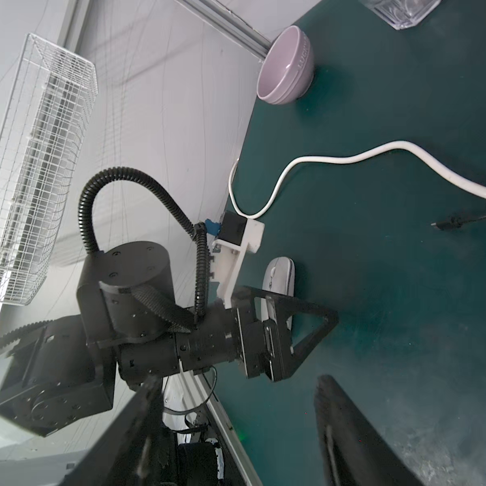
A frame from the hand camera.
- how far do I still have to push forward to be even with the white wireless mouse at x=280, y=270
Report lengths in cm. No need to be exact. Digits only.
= 26
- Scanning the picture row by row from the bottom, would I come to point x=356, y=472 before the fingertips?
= yes
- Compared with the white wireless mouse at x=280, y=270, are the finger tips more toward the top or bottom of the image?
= bottom
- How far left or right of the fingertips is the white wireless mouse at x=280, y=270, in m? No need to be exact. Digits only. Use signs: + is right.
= 0.06
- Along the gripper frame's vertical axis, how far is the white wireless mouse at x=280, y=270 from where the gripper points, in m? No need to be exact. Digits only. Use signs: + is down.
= 0.12
